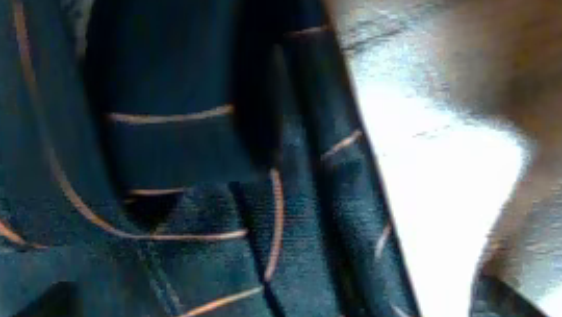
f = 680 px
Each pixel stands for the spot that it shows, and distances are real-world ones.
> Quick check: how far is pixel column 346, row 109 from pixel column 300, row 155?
0.3 inches
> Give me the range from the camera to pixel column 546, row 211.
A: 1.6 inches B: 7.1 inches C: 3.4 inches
C: 3.4 inches
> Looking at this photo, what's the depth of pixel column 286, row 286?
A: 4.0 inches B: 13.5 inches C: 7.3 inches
A: 4.0 inches
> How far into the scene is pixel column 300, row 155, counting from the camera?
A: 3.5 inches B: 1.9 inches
A: 3.5 inches
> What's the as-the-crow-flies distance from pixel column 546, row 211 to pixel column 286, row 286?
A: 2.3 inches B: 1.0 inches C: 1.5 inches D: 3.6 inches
C: 1.5 inches
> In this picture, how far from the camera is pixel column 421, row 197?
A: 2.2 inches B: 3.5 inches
B: 3.5 inches
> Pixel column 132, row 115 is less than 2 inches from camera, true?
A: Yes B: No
B: No
